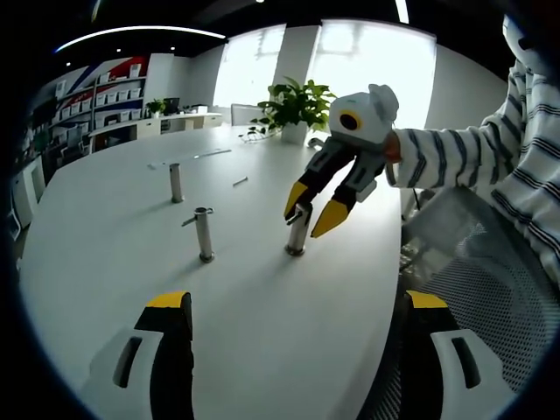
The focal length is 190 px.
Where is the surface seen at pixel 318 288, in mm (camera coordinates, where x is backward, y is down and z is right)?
(-192, 81, 26)

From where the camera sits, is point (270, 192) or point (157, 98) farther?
point (157, 98)

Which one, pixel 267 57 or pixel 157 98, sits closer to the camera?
pixel 267 57

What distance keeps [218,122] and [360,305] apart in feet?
11.09

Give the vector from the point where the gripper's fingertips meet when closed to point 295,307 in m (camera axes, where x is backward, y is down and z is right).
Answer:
(-0.051, 0.033, -0.002)

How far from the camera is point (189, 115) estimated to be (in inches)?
95.24

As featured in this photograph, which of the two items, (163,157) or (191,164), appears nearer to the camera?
(191,164)

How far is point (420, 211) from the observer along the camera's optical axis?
1.093ft

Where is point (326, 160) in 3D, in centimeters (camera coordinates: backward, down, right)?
(-22.7, -6.8, 4.1)

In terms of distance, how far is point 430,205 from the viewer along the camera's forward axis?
12.15 inches

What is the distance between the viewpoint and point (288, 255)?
22.9 centimetres

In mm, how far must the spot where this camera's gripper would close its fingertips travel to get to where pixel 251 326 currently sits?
63

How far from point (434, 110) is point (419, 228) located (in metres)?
2.33

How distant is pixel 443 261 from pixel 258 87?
358.2 centimetres

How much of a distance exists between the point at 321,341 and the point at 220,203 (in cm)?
25.7

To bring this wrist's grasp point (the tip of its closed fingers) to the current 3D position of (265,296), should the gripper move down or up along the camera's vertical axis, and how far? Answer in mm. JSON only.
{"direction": "down", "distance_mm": 23}

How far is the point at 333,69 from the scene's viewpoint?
2024 millimetres

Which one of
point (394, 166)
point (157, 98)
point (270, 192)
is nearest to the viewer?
point (394, 166)

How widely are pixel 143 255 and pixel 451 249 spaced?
1.565ft

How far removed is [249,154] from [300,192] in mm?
431

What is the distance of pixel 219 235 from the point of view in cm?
23.2

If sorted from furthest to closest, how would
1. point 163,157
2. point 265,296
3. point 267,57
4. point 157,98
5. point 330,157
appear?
point 157,98
point 267,57
point 163,157
point 330,157
point 265,296

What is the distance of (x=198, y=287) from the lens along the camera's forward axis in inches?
6.26

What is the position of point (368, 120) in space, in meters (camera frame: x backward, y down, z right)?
(-0.173, -0.102, 0.081)

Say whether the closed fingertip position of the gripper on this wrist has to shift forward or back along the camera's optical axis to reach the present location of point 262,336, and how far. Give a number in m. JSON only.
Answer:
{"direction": "forward", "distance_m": 0.018}

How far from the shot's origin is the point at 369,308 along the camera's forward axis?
176 millimetres

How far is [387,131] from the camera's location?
0.18 m
